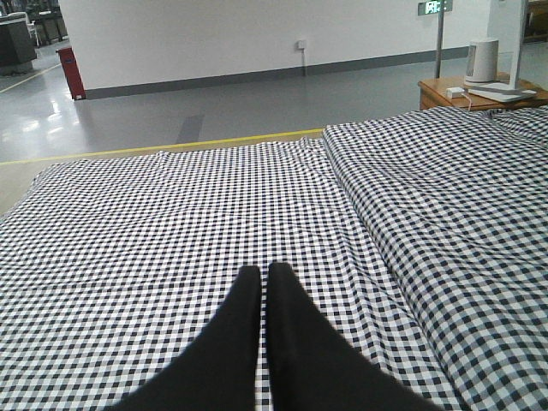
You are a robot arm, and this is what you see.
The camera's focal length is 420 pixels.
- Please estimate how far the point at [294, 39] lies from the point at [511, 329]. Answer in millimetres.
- 4195 mm
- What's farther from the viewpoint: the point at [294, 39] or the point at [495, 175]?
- the point at [294, 39]
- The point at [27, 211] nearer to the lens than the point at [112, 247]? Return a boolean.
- false
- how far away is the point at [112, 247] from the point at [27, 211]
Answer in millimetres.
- 417 mm
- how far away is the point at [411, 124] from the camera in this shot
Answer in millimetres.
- 1271 mm
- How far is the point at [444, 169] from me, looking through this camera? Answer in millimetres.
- 1005 mm
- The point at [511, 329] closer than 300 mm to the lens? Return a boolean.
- false
